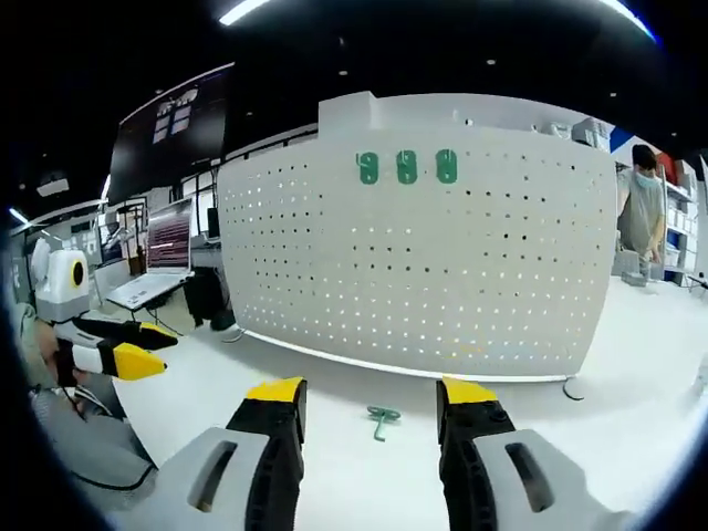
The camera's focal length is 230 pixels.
From the pegboard at (443,266) to the green hook at (383,419) it is 0.214 metres.
Measured from the camera, point (488,113) is 2.044 metres away.
Looking at point (529,163) and point (437,104), the one further back is point (437,104).
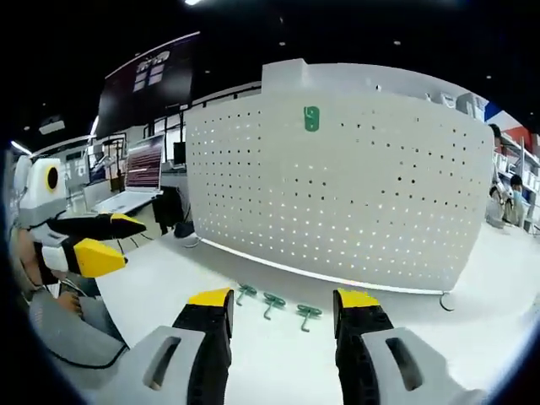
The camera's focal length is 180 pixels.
From point (309,149) to point (178,150) it is 2.788 metres.
Measured from the camera, the pegboard at (337,195) is 0.295 metres away.
Looking at point (311,222) and point (389,132), the one further back is point (311,222).
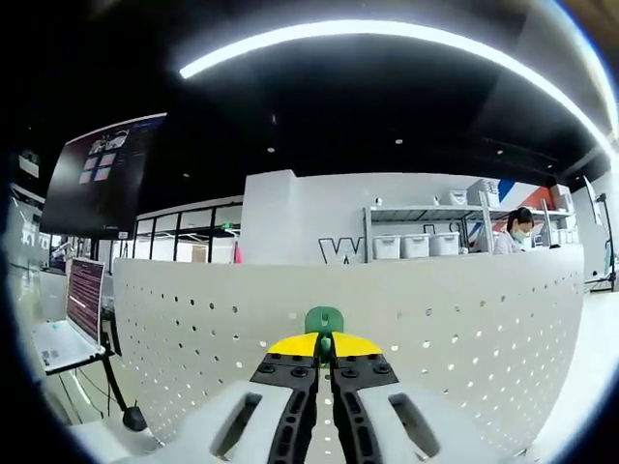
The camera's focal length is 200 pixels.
From the plate at (464,319) to the green hook at (324,319) it is 0.111 metres.
Measured from the camera, the green hook at (324,319) is 0.124 metres away.
Looking at the plate at (464,319) and point (360,228), the one further back is point (360,228).
